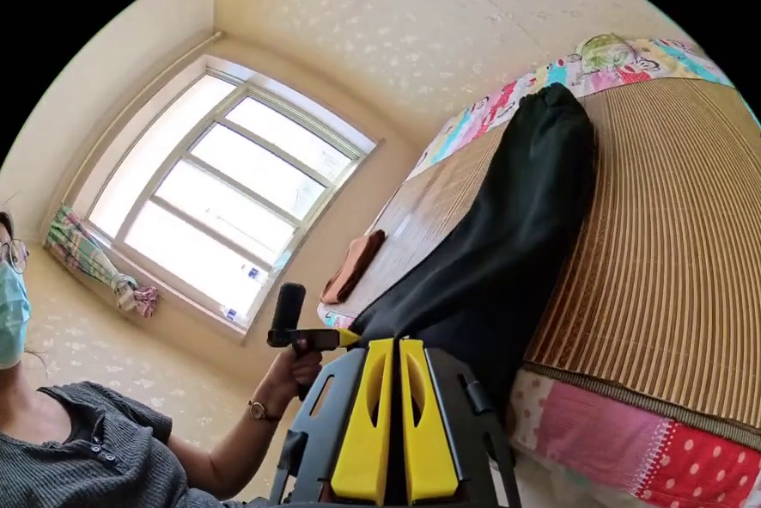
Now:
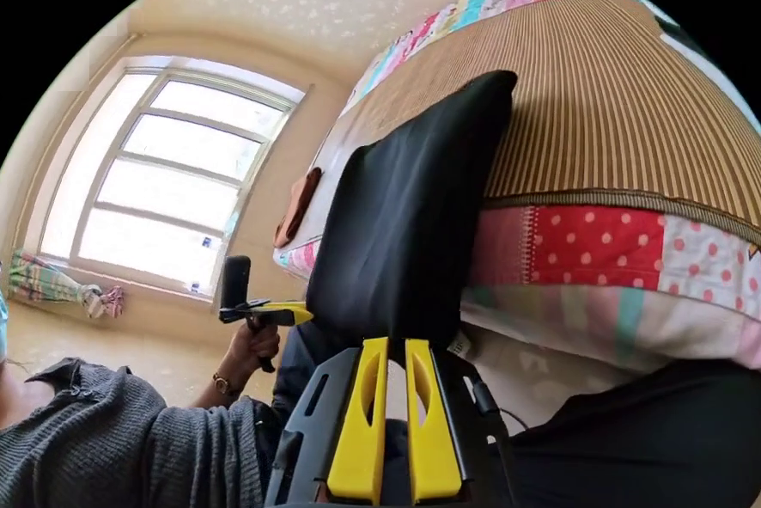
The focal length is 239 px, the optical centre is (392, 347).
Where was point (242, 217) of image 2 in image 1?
[294, 258]
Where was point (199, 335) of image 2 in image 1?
[226, 365]
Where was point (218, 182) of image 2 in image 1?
[276, 215]
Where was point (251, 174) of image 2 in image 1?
[310, 216]
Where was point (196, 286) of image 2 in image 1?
[232, 313]
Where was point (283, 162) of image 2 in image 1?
[344, 212]
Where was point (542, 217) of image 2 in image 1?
[676, 436]
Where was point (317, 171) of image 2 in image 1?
[380, 234]
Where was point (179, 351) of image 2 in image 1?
[200, 374]
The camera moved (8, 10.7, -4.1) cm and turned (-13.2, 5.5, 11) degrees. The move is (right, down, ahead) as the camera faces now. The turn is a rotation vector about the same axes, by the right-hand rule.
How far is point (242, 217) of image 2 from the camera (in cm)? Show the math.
Match in image 1: (294, 258)
Lens distortion: too large to triangulate
Depth by eye ≈ 130.3 cm
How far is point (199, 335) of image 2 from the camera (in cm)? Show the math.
Match in image 1: (226, 365)
Lens distortion: too large to triangulate
Depth by eye ≈ 137.7 cm
